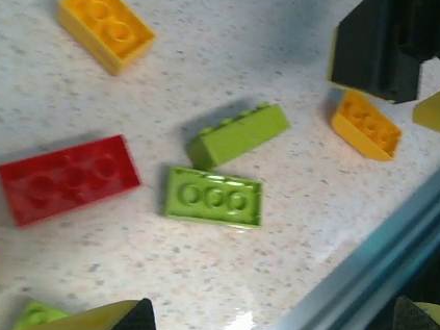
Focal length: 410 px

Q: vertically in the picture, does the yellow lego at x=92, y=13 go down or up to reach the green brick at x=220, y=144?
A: down
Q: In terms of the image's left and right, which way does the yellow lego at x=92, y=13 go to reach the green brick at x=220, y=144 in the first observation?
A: right
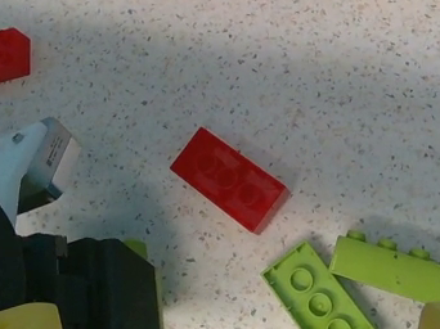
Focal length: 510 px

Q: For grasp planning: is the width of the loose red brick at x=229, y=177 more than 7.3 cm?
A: no
